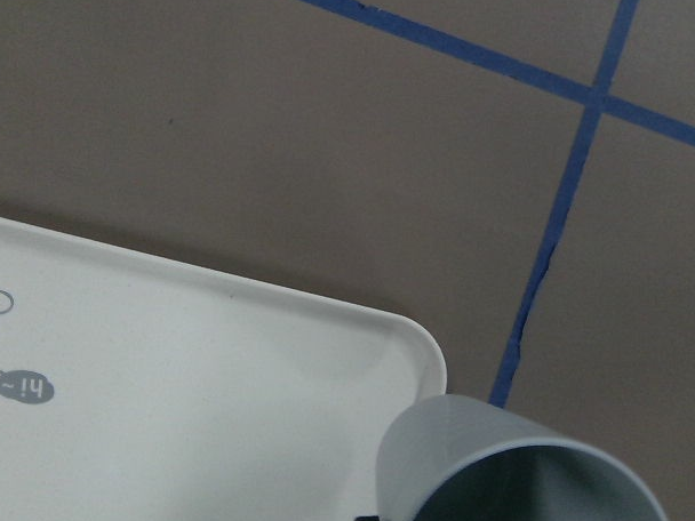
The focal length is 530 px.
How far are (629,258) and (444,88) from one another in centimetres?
13.8

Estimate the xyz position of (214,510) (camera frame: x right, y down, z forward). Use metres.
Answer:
(-0.069, 0.129, 0.274)

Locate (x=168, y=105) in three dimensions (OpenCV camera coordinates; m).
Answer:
(-0.088, -0.076, 0.262)

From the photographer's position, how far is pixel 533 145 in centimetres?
28.3

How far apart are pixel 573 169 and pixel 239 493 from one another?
24.5cm

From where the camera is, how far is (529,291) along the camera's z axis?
0.287 m

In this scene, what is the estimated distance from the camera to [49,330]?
25.9 centimetres

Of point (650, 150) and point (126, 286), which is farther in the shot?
point (650, 150)

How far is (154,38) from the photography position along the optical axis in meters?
0.260

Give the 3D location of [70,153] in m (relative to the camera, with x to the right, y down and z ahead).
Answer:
(-0.135, -0.052, 0.258)

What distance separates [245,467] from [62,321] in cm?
11.7

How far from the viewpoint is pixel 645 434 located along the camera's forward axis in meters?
0.299

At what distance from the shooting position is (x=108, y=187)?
0.261 m

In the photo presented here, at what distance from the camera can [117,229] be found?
26.2 cm

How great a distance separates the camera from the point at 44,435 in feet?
0.860

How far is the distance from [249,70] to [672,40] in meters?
0.228

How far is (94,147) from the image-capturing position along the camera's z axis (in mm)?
259

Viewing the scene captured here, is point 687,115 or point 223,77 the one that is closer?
point 223,77

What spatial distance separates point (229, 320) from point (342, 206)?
0.082 m
